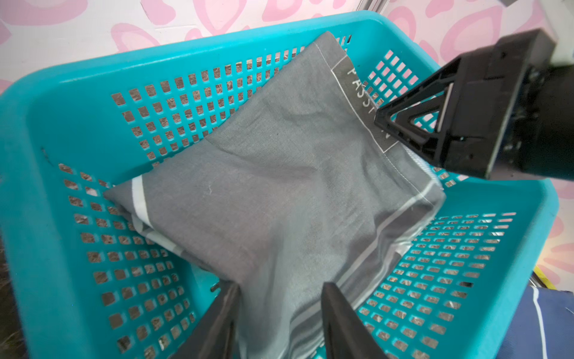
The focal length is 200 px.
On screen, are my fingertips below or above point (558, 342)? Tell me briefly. In the image, the fingertips are above point (558, 342).
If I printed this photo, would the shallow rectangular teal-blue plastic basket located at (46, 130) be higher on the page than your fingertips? Yes.
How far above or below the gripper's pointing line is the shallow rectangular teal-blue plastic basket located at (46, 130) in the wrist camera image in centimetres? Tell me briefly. Approximately 5.9 cm up.
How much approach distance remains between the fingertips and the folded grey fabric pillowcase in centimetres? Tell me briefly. Looks like 10.1 cm.
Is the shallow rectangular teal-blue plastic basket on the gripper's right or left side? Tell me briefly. Left.
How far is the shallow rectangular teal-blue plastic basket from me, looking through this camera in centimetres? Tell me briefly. Maybe 11.5 cm.
